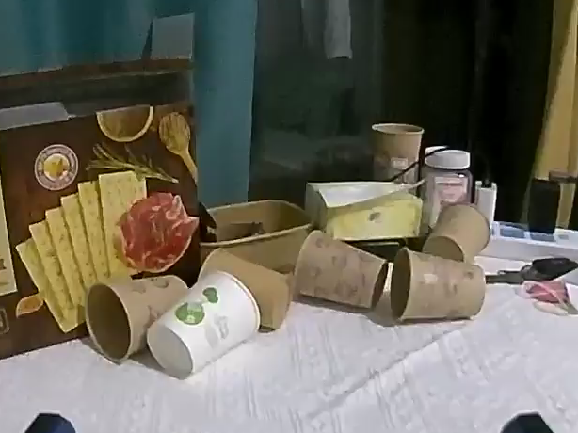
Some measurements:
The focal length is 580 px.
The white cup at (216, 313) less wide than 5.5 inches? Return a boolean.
true
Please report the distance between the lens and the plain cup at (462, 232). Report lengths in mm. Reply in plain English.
From the lens, the plain cup at (462, 232) is about 678 millimetres away.
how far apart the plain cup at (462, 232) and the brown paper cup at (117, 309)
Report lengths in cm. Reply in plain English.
The direct distance between the plain cup at (462, 232) and the brown paper cup at (117, 309) works out to 40.9 centimetres.
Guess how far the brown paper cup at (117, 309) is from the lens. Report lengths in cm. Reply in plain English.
The distance between the lens and the brown paper cup at (117, 309) is 52.1 centimetres.
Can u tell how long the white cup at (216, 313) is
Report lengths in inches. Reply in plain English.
Lengthwise, the white cup at (216, 313) comes in at around 4.1 inches.
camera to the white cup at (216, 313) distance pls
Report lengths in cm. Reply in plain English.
Seen from the camera, the white cup at (216, 313) lies at a depth of 49.4 centimetres.
